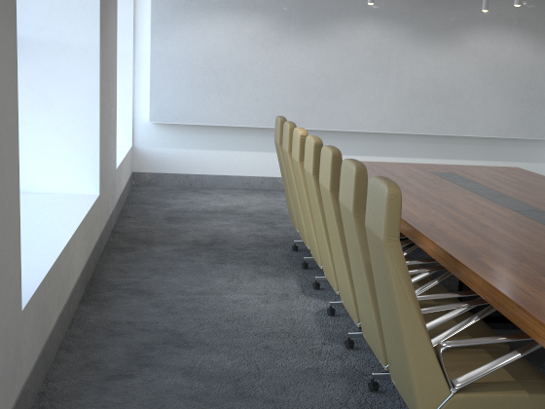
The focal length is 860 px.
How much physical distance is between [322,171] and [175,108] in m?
7.61

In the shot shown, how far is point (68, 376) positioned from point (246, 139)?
8529mm

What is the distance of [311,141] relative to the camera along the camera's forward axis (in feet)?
20.8

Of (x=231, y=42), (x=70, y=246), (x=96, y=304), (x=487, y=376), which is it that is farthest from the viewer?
(x=231, y=42)

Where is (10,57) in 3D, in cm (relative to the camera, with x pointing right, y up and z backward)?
(-122, 68, -409)

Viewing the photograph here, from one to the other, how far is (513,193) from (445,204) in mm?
1158

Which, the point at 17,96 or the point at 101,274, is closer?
the point at 17,96

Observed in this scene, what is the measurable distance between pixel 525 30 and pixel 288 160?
23.0 ft

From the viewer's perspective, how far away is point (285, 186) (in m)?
8.91

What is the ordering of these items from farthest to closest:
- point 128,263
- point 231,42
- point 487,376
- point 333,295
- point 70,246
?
point 231,42 → point 128,263 → point 333,295 → point 70,246 → point 487,376

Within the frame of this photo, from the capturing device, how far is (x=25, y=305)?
457 centimetres

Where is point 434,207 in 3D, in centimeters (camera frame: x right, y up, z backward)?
(125, -3, -666)

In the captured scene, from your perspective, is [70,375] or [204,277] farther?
[204,277]

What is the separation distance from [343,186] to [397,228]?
108cm

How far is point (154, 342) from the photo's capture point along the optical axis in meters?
5.93

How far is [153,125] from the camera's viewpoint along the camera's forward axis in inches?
523

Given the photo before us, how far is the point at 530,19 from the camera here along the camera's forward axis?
1336 centimetres

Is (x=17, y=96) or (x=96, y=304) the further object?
(x=96, y=304)

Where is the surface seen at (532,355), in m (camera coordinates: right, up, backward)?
(1.84, -1.07, -6.00)

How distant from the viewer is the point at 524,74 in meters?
13.5

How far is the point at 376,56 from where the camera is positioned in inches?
521

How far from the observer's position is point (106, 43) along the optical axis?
8.83 meters

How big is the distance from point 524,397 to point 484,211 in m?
2.74
